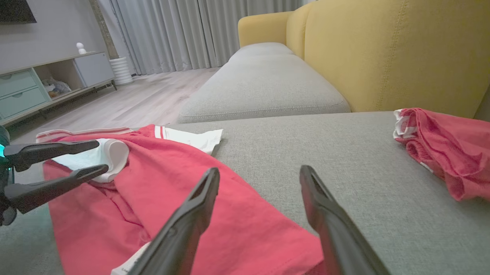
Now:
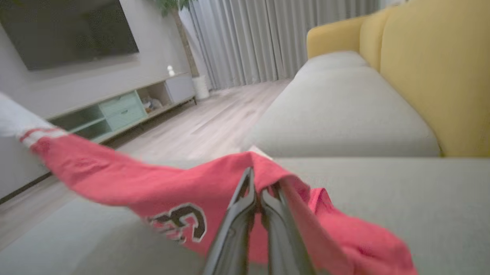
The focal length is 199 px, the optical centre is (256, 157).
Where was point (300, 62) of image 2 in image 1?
[233, 51]
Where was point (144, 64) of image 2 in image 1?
[43, 37]
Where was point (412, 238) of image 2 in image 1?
[336, 152]
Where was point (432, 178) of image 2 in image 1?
[346, 119]
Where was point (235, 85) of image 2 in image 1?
[163, 71]
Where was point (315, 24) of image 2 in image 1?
[245, 15]
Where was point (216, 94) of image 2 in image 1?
[141, 79]
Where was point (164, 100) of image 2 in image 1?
[73, 83]
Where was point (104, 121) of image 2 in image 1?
out of view
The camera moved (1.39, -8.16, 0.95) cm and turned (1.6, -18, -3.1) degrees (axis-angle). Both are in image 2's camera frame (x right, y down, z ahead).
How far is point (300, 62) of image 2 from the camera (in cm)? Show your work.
Match in image 1: (233, 51)
Lens distortion: small
With the camera's turn undone = (233, 51) rotated by (-1.6, 18, 3.1) degrees = (302, 57)
Parallax in y = 57 − 62 = -5 px, too small to triangulate
Estimated depth ≈ 325.4 cm
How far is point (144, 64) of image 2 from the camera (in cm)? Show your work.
Match in image 1: (43, 37)
Lens distortion: too large to triangulate
Estimated depth ≈ 258.5 cm
